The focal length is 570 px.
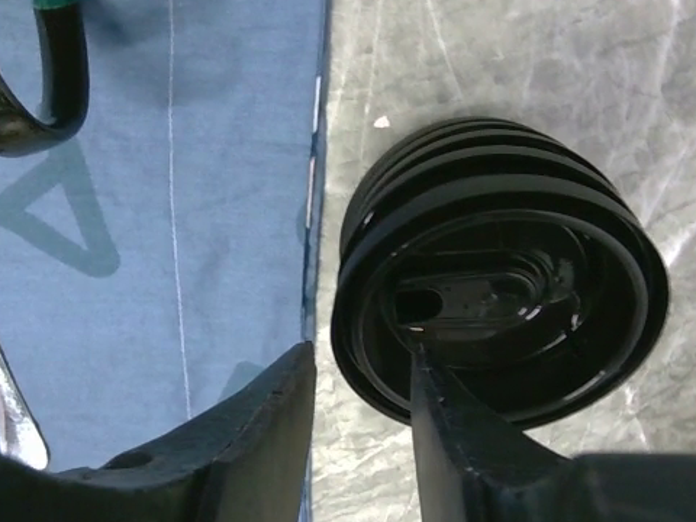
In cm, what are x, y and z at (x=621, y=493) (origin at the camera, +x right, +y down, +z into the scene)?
(1.5, 1.3, 3.0)

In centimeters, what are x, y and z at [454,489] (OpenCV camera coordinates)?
(1.2, 2.5, 6.0)

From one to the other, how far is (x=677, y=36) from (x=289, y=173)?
142mm

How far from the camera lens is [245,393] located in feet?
0.35

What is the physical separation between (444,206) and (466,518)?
9.2 centimetres

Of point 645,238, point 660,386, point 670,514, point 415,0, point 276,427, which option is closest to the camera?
point 670,514

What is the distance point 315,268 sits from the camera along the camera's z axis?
217 mm

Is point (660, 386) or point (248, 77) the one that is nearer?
point (248, 77)

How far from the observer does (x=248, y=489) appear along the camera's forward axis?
0.257 feet

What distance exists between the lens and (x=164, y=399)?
0.23 m

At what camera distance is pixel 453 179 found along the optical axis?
5.72 inches

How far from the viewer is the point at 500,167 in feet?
0.47

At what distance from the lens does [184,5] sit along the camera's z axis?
0.589ft

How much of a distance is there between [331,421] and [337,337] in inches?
4.24

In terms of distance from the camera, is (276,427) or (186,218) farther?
(186,218)

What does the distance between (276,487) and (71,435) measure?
0.18 m

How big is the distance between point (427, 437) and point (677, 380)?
8.32 inches

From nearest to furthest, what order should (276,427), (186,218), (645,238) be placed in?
(276,427), (645,238), (186,218)

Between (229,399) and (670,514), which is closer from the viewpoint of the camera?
(670,514)

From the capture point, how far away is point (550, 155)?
0.14 m

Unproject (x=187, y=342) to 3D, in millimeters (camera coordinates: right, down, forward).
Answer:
(-62, 32, 224)

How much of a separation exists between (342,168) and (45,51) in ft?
0.31

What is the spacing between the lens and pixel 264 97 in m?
0.19
